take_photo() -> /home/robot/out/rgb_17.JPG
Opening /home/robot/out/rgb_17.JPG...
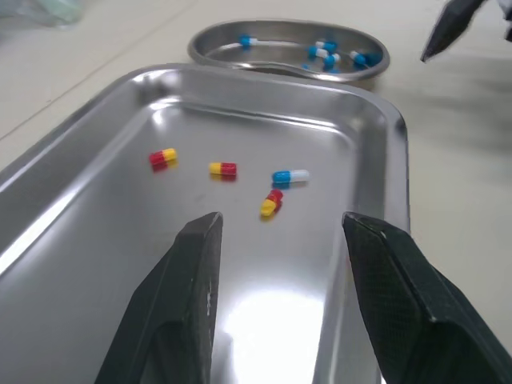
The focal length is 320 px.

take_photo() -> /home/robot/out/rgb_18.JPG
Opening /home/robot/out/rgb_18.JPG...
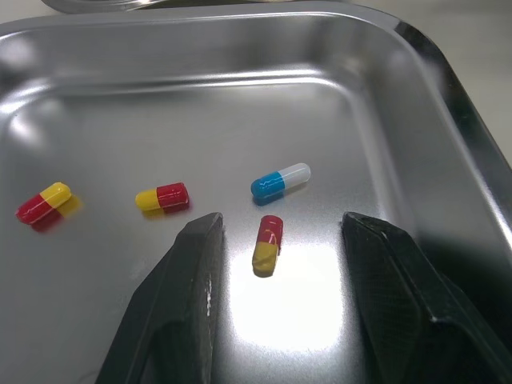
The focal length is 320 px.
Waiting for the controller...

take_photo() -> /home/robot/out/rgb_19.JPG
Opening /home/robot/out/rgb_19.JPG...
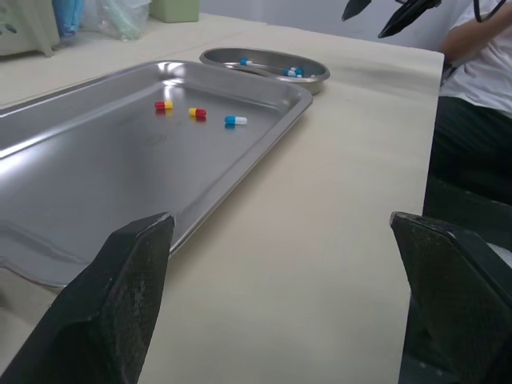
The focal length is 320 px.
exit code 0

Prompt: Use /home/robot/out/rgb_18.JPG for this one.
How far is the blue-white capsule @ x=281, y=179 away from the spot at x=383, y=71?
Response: Roughly 0.063 m.

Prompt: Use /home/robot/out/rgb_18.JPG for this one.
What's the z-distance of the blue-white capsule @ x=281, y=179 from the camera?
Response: Roughly 0.111 m.

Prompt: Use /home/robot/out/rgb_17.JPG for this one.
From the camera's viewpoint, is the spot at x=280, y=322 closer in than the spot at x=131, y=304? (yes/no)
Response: No.

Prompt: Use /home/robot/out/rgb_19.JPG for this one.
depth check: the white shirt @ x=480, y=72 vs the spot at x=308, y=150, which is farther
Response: The white shirt @ x=480, y=72.

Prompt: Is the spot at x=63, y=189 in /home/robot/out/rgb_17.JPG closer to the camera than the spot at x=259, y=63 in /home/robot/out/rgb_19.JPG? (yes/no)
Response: Yes.

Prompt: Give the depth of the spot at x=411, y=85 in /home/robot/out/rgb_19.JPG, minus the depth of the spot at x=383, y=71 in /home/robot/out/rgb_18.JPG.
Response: 0.329 m.

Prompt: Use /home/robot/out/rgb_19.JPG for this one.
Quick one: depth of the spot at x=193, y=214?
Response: Roughly 0.173 m.

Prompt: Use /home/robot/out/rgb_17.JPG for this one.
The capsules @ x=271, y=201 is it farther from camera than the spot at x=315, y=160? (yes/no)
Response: No.

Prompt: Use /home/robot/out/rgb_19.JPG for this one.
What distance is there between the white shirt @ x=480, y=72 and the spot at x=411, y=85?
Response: Roughly 0.887 m.

